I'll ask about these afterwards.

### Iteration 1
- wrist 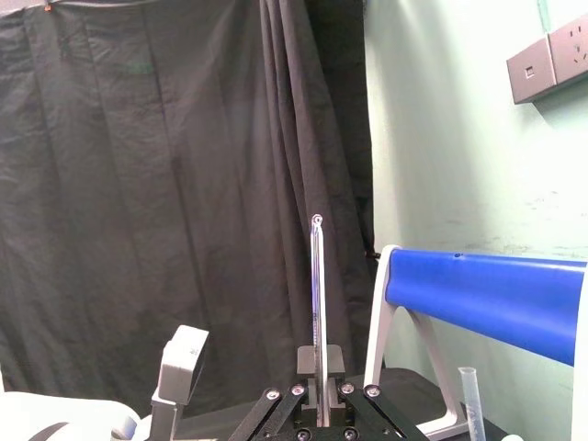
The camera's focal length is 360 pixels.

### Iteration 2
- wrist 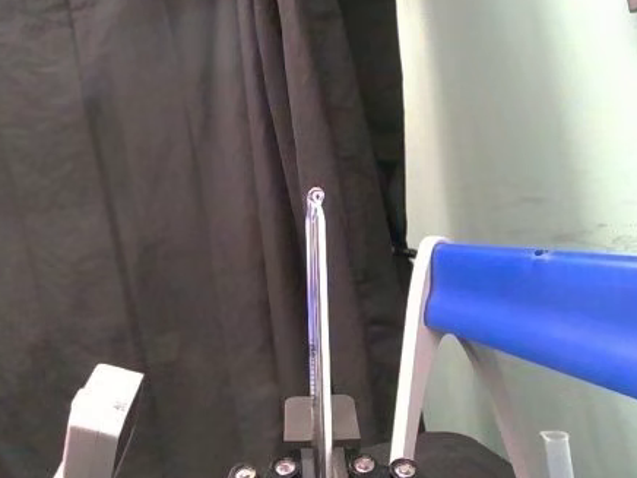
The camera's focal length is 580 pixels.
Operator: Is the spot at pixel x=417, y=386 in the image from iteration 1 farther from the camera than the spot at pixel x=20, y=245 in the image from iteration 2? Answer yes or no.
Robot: no
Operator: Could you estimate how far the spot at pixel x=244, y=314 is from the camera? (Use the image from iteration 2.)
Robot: 44.1 inches
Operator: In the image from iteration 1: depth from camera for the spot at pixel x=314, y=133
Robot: 34.6 inches
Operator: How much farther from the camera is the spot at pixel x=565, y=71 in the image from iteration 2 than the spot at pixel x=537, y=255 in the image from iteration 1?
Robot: 5.2 inches
